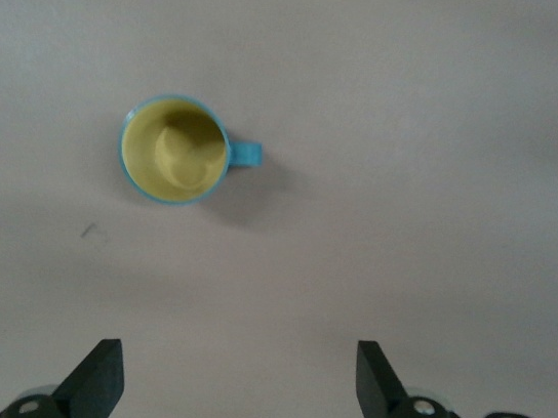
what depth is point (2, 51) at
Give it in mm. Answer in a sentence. Point (2, 51) sits 369 millimetres from the camera.
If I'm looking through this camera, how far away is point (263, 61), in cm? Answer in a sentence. Seen from the camera, point (263, 61) lies at a depth of 38.7 centimetres.
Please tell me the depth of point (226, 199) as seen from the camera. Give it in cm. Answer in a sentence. In camera coordinates, point (226, 199) has a depth of 39.9 centimetres.
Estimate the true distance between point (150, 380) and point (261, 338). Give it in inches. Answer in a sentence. The 3D distance between point (150, 380) and point (261, 338) comes to 5.0 inches.
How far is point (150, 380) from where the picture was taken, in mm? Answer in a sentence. In this image, the depth of point (150, 380) is roughly 415 millimetres.
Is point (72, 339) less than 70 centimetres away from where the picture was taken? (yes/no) Yes
